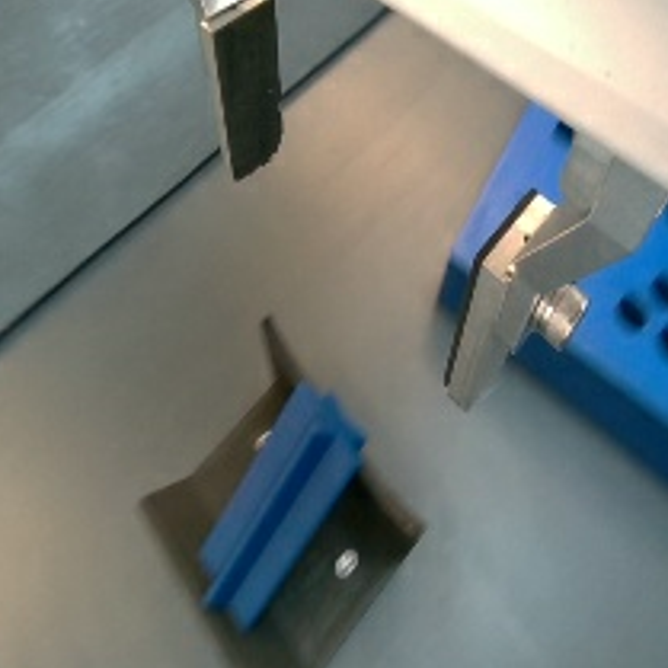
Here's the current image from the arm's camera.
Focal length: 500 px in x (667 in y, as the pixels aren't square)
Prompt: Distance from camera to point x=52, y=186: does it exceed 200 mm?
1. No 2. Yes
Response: 2.

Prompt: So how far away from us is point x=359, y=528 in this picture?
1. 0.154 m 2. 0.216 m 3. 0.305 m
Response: 3.

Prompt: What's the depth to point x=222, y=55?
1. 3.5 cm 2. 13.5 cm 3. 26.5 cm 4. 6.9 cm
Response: 2.

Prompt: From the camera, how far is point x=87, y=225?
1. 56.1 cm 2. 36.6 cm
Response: 2.

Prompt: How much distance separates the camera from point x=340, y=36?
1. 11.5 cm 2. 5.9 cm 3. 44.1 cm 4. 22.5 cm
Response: 3.

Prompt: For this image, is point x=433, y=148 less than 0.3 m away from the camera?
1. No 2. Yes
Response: 1.

